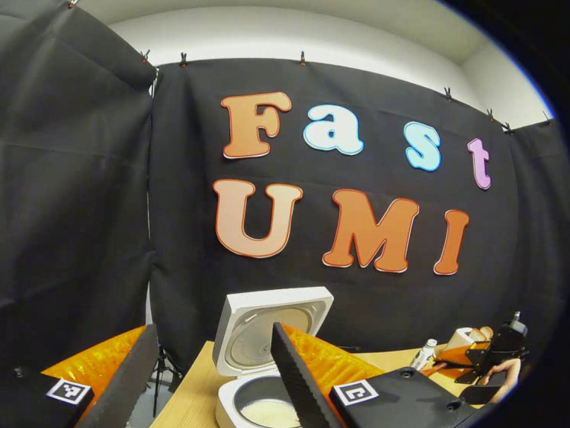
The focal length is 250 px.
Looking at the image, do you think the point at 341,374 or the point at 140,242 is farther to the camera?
the point at 140,242

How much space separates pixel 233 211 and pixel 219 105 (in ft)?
1.60

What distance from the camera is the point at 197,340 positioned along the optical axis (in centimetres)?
91.6

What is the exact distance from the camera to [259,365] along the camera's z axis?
0.47 m

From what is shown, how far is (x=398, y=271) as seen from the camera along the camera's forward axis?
0.87 m

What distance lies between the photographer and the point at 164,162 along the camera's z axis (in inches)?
34.84

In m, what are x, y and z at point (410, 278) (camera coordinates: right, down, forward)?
(0.532, 0.278, 0.876)

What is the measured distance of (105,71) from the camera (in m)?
0.53

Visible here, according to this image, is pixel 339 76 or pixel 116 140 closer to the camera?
pixel 116 140

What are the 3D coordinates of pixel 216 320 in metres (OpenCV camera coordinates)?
(-0.259, 0.504, 0.893)

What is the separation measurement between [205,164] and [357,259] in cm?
70.3

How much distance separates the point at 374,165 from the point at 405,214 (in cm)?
23.3

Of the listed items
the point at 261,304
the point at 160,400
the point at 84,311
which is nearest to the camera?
the point at 261,304

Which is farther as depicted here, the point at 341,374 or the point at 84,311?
the point at 84,311

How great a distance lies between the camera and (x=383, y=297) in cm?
87.2

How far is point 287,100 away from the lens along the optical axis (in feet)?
2.86

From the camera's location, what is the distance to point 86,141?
0.52 metres

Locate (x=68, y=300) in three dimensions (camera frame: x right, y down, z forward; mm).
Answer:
(-579, 280, 435)

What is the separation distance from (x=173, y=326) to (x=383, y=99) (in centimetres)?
144.5

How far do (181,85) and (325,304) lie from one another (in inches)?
42.39

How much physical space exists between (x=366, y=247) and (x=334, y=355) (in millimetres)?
814

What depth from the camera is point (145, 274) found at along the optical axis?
859 mm

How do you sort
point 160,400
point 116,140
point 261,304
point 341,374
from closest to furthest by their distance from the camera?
1. point 341,374
2. point 261,304
3. point 116,140
4. point 160,400
